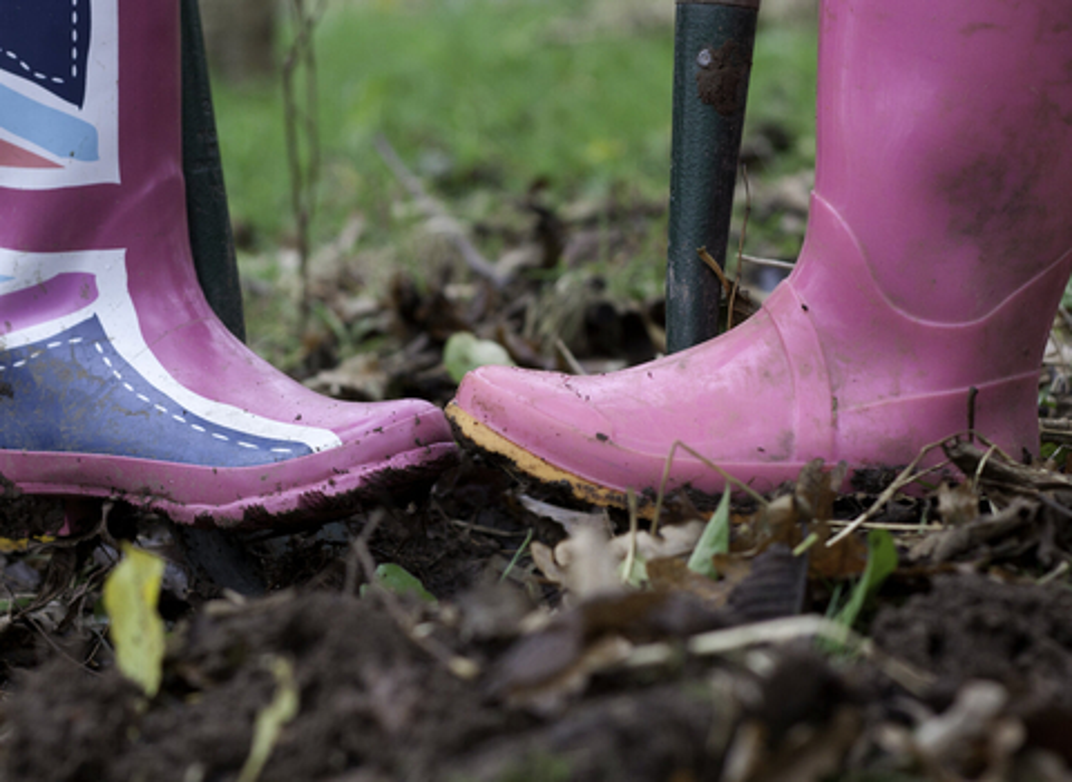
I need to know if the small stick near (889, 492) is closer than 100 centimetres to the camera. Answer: yes
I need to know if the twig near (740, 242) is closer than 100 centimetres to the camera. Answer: yes
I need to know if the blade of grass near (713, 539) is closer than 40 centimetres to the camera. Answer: no
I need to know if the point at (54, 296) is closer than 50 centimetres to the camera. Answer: no
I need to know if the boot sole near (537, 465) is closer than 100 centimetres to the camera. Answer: yes
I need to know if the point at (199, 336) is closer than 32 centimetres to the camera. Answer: no
